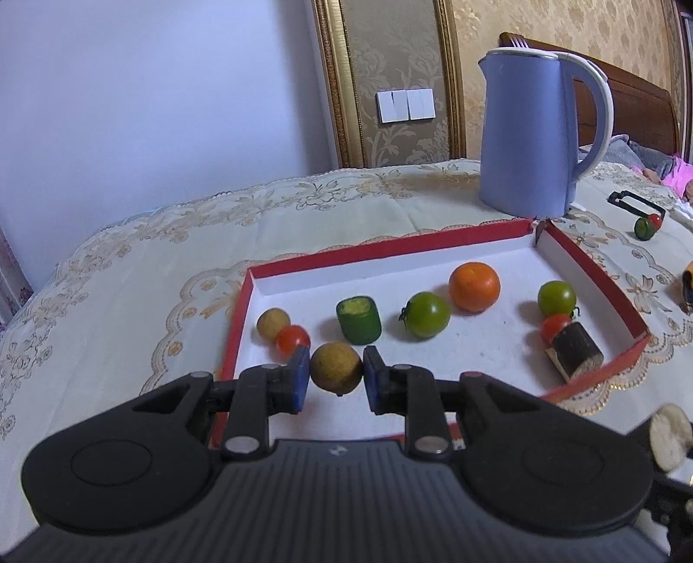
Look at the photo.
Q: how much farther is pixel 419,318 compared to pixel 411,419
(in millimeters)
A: About 155 millimeters.
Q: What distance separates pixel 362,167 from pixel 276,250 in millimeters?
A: About 550 millimeters.
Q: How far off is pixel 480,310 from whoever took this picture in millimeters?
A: About 246 millimeters.
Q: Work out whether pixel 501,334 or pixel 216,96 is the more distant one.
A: Pixel 216,96.
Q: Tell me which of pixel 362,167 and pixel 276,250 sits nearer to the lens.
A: Pixel 276,250.
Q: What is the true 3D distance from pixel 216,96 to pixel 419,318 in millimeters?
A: About 828 millimeters.
